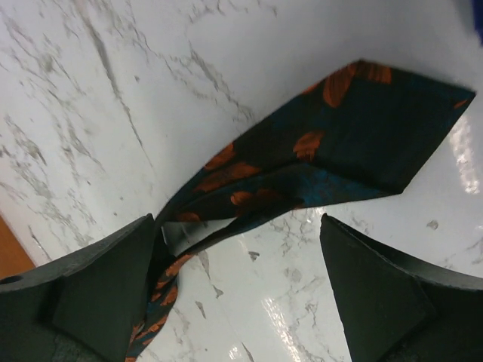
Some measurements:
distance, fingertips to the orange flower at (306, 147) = 60 mm
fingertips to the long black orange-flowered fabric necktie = 77 mm
